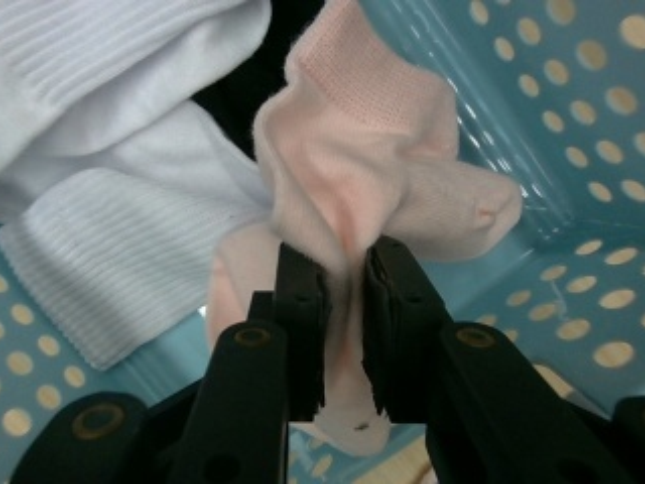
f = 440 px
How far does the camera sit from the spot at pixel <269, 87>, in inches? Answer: ~5.7 in
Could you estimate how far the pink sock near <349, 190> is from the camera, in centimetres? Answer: ~10.6 cm
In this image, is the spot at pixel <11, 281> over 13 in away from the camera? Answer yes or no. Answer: no
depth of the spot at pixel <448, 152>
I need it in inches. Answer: ~5.5 in
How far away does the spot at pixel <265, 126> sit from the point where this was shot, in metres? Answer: ~0.100 m
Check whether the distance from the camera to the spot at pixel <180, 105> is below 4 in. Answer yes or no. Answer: no
